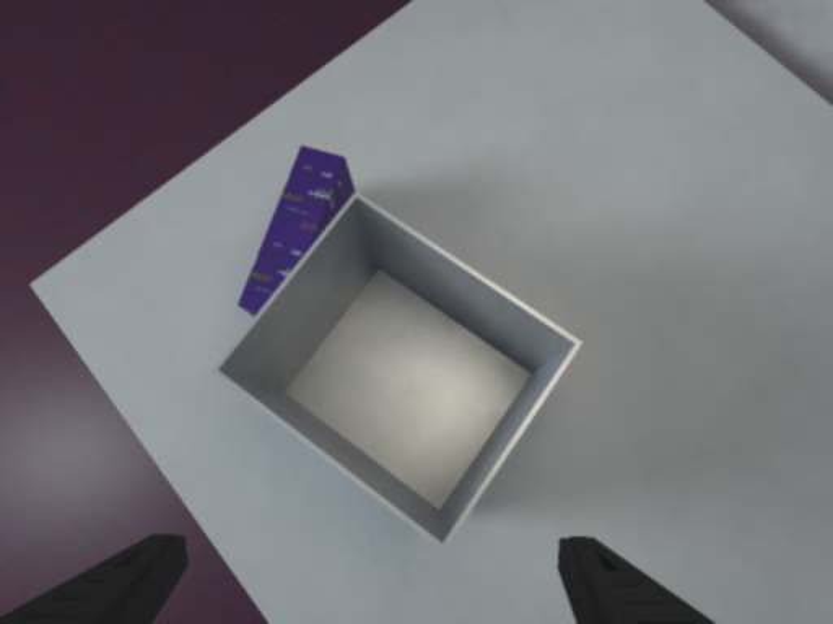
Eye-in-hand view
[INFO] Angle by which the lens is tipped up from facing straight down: 14 degrees
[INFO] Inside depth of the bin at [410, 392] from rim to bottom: 0.142 metres
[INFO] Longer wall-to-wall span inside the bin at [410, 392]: 0.156 metres
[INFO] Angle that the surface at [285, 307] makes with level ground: 90 degrees
